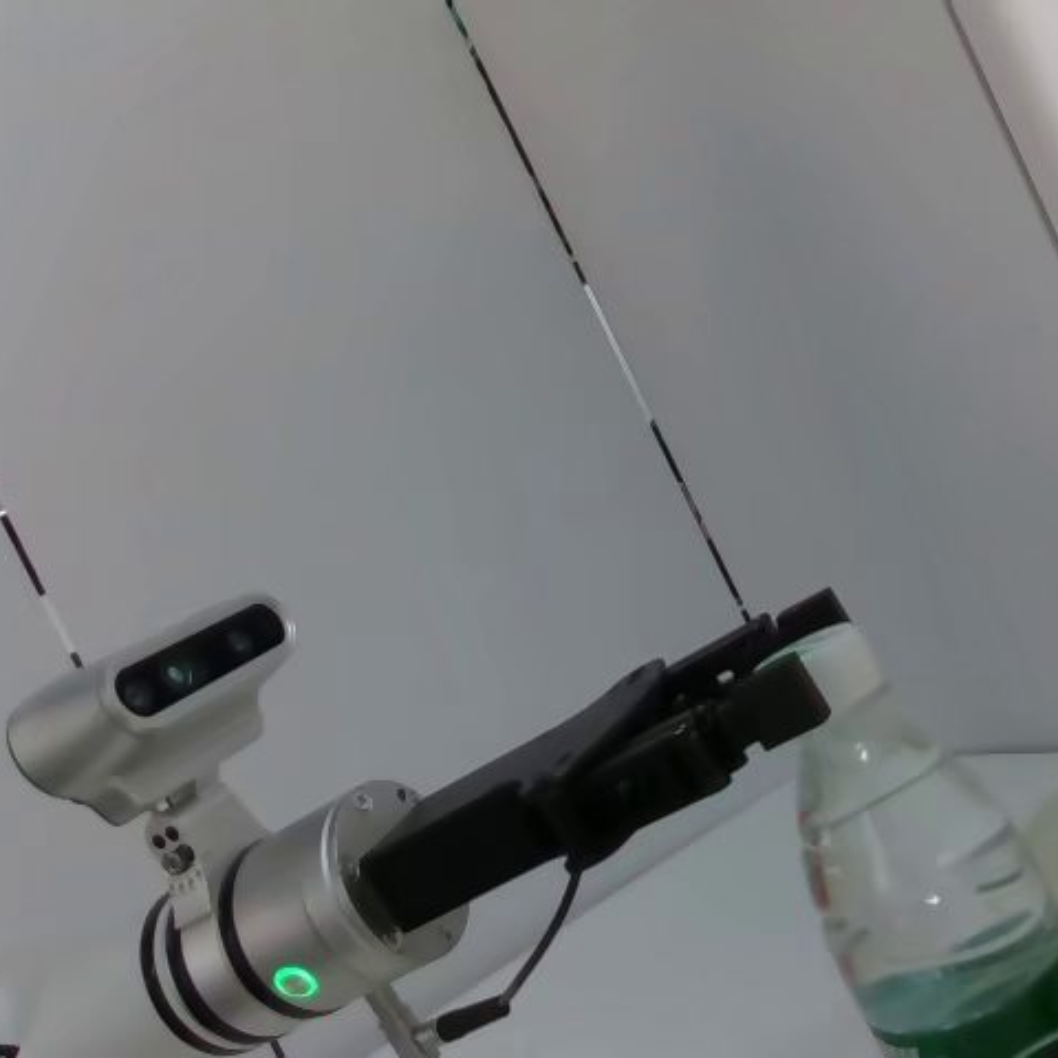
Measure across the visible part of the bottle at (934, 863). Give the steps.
True size ≈ 5.7 cm
Edge pixels: (821, 920), (1013, 824)
Apparent size = √((1013 − 821)² + (920 − 824)²) = 215 px
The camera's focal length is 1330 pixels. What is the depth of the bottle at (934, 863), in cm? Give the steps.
Depth = focal length × true size ÷ apparent size = 1330 × 5.7 ÷ 215 = 35.3 cm
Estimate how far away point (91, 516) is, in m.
0.83
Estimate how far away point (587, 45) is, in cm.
88.3
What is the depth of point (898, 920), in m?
0.34
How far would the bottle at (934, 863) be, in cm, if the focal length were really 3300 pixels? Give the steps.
Depth = focal length × true size ÷ apparent size = 3300 × 5.7 ÷ 215 = 87.5 cm
